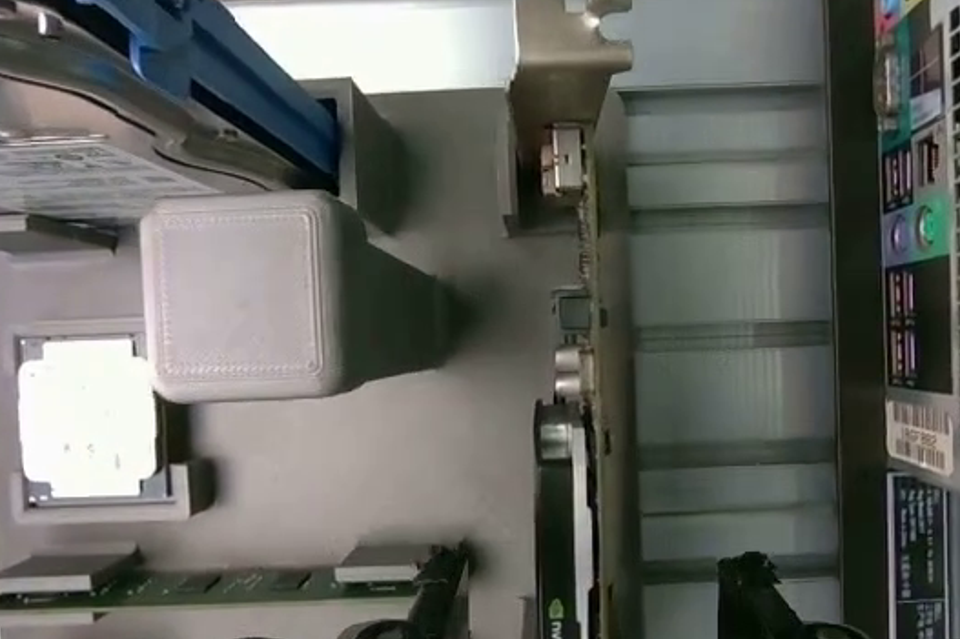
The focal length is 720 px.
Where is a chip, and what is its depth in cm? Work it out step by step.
Pixel: (86, 421)
Edges: (87, 336), (97, 501)
Span in pixels = √((97 − 87)² + (501 − 336)²) = 165 px
True span ≈ 5.3 cm
Depth = focal length × true span / span in pixels = 720 × 5.3 / 165 = 23.1 cm
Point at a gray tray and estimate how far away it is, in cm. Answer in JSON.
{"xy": [465, 457], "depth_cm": 24.1}
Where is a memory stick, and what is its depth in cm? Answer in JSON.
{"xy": [192, 583], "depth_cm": 22.7}
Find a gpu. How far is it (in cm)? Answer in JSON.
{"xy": [580, 388], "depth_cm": 16.6}
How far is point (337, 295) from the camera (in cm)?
10.0
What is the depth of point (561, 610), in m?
0.17
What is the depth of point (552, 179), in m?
0.16
